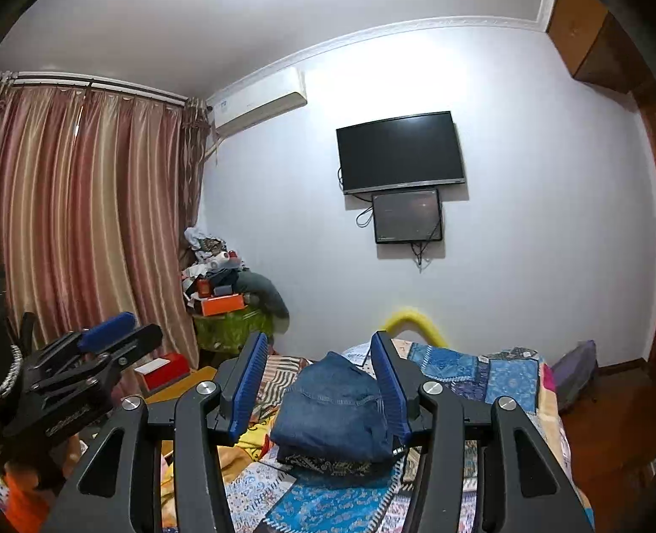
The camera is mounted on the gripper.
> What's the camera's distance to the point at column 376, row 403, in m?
The point at column 376, row 403 appears at a camera distance of 0.457 m.
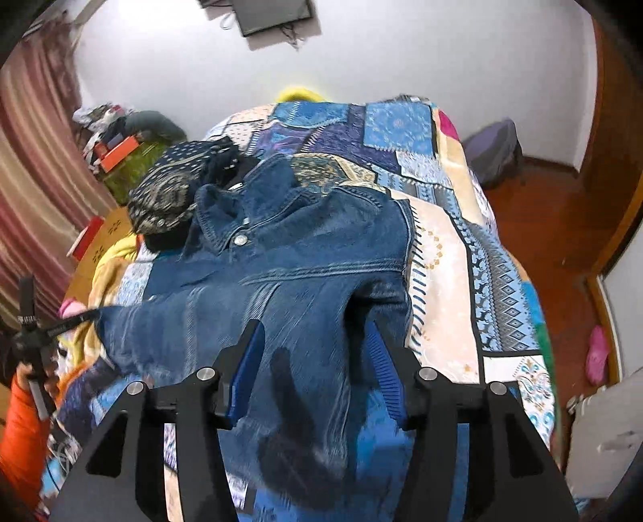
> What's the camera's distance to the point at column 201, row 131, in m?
The point at column 201, row 131 appears at a camera distance of 1.436 m.
